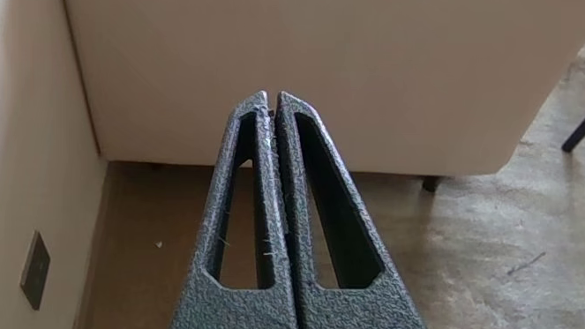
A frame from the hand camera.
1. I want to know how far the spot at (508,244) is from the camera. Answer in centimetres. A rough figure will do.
~133 cm.
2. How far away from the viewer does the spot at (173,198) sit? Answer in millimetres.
~1298 mm.
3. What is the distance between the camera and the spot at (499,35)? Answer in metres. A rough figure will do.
~0.95 m.
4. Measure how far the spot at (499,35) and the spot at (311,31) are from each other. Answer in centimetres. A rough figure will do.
~30 cm.
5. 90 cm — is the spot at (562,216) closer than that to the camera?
No.
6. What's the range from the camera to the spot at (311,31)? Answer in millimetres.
~917 mm.
